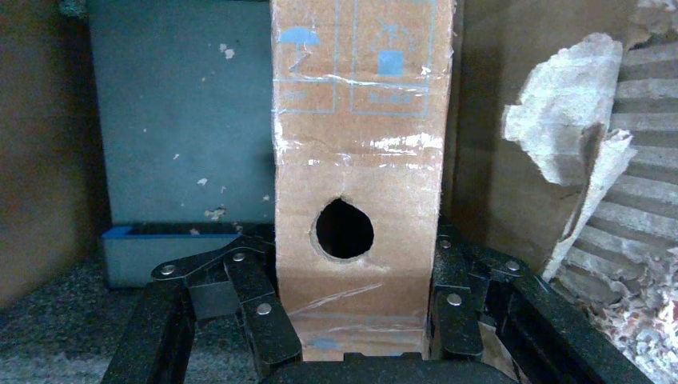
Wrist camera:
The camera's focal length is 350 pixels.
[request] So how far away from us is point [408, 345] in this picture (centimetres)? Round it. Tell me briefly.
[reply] 11 centimeters, roughly.
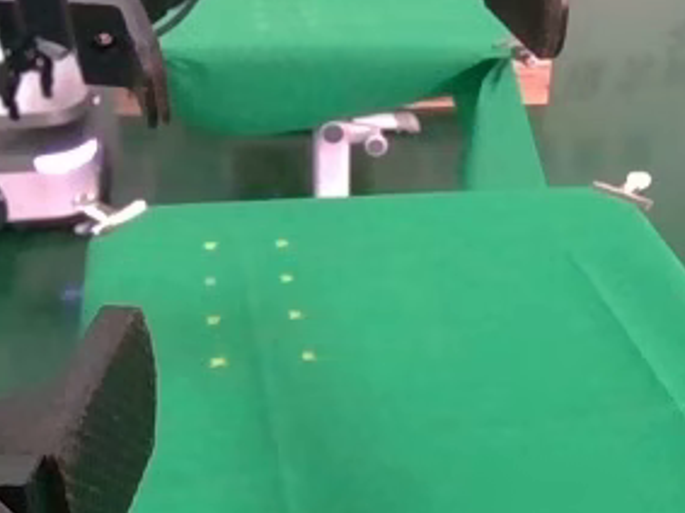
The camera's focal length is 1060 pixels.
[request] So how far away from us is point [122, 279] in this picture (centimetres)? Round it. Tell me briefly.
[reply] 97 centimeters, roughly.
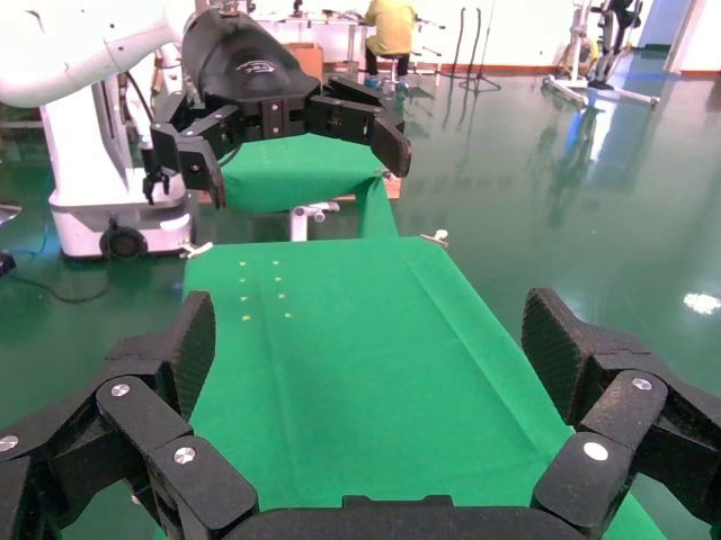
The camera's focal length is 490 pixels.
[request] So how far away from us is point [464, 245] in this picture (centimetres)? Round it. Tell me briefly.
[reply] 233 centimeters, roughly.
